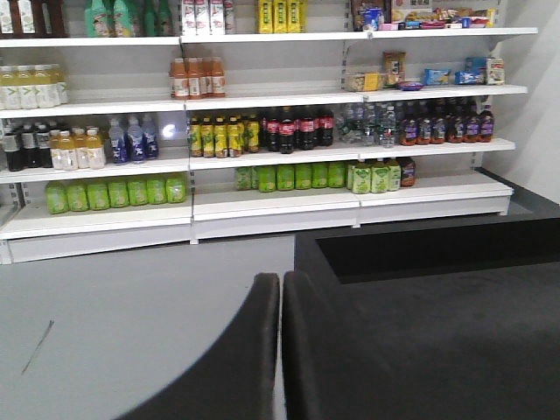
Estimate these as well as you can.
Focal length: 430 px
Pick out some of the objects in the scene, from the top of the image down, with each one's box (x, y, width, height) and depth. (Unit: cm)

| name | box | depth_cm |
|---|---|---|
| green bottle | [143, 0, 15, 37] | 208.1 |
| green bottle | [158, 0, 15, 37] | 211.9 |
| yellow bottle | [17, 66, 21, 43] | 190.5 |
| blue snack package | [424, 69, 28, 17] | 237.8 |
| white shelf | [362, 85, 166, 17] | 224.2 |
| white shelf | [186, 91, 177, 20] | 212.4 |
| white shelf | [0, 97, 185, 21] | 205.1 |
| dark soda bottle | [480, 105, 14, 38] | 232.1 |
| dark soda bottle | [279, 107, 16, 47] | 220.1 |
| dark soda bottle | [318, 108, 16, 38] | 231.4 |
| blue bottle | [142, 114, 16, 45] | 218.3 |
| yellow bottle | [73, 128, 16, 41] | 203.7 |
| yellow bottle | [59, 130, 20, 41] | 201.4 |
| white shelf | [190, 138, 325, 33] | 230.6 |
| white shelf | [0, 147, 189, 37] | 222.7 |
| green bottle | [46, 181, 23, 33] | 217.8 |
| white shelf | [193, 183, 166, 40] | 232.3 |
| white shelf | [0, 196, 192, 44] | 213.7 |

